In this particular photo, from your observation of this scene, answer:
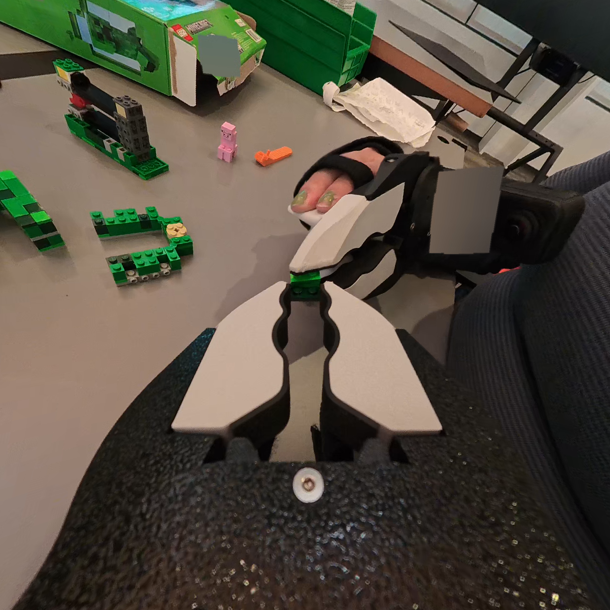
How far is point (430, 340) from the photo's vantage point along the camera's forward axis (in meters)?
0.278

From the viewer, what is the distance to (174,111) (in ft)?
1.158

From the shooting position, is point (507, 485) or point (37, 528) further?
point (37, 528)

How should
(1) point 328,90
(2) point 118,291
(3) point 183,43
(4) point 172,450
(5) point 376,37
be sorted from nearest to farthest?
(4) point 172,450, (2) point 118,291, (3) point 183,43, (1) point 328,90, (5) point 376,37

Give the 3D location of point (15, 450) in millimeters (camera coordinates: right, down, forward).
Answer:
(-153, 76, 139)

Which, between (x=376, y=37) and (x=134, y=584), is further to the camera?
(x=376, y=37)

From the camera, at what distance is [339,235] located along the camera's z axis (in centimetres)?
13.6

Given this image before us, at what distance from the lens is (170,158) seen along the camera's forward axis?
0.300 m

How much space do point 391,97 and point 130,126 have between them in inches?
24.25

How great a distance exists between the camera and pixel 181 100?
1.168 ft

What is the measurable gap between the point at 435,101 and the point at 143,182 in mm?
843

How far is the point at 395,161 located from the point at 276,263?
14.7 centimetres

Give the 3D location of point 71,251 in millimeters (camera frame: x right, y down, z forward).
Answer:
(-183, -43, 205)

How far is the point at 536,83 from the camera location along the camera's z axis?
2.583m

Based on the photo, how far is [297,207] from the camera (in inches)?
6.26

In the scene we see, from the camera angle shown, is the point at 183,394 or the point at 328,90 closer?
the point at 183,394

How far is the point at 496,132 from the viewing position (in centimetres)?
298.4

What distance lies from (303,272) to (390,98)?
70.2 centimetres

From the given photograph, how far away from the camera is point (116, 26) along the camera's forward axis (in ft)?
1.025

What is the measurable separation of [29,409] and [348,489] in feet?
0.634

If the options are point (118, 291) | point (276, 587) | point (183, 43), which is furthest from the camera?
point (183, 43)

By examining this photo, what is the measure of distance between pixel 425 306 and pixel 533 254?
144mm

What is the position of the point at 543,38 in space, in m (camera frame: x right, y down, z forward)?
(1.642, -1.835, 1.778)
